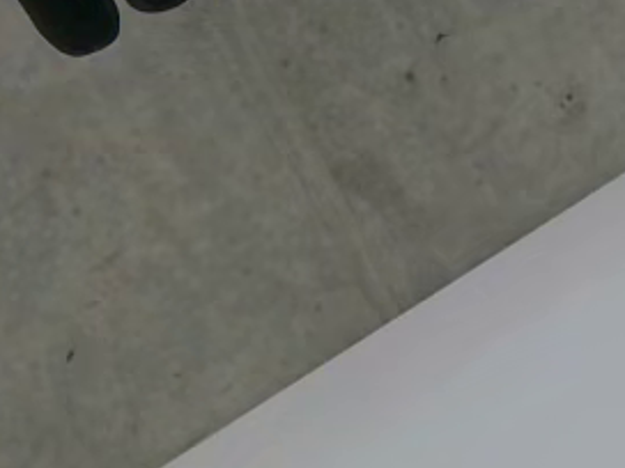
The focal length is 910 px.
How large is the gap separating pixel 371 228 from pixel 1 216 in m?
0.25

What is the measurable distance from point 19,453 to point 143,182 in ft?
0.65

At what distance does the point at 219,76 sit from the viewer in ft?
2.13

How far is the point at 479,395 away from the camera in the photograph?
0.48 metres

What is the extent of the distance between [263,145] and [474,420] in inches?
11.14

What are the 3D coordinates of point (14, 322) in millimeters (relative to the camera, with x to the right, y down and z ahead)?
(-194, 59, 624)

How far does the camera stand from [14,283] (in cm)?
62.3

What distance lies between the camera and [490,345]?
1.749ft

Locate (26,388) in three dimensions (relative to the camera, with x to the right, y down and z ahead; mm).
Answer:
(-188, 104, 626)

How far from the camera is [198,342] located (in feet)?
2.13

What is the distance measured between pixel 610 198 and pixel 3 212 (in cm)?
43.2

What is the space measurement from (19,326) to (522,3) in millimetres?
437

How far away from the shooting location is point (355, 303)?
674 mm

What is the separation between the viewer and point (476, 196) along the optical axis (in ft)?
2.27

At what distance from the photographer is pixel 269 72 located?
0.66m

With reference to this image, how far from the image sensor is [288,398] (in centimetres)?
63.6

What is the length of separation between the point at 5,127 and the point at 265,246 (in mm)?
186

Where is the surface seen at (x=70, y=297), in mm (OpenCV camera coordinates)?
(-160, 43, 631)
